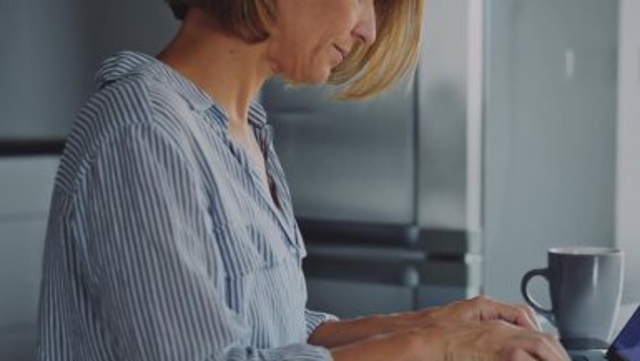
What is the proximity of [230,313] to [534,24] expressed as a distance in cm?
193

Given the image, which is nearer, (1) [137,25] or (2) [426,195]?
(2) [426,195]

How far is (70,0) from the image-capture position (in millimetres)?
4175

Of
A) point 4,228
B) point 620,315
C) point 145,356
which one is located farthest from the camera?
point 4,228

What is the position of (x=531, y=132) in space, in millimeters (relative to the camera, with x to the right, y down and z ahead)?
(495, -113, 2849)

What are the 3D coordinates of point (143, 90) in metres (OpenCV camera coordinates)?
(-0.16, -0.08, 1.11)

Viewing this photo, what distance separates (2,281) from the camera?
11.4 feet

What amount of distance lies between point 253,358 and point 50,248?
24 centimetres

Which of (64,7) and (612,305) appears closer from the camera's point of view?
(612,305)

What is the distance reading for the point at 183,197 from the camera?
1043 millimetres

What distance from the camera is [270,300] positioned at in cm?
122

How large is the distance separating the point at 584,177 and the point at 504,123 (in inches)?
9.4

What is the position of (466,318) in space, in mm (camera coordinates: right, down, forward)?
(161, 152, 1348)

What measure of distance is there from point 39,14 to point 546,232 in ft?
6.79

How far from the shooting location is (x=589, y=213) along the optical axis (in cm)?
286

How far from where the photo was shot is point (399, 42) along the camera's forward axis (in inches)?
63.1

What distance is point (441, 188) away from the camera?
110 inches

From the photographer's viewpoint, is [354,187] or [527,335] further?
[354,187]

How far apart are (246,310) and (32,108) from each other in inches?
125

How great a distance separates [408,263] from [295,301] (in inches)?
63.6

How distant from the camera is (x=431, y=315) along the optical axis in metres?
1.37

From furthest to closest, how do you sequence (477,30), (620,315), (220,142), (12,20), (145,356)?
(12,20) → (477,30) → (620,315) → (220,142) → (145,356)

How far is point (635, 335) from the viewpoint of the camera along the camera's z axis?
1274mm
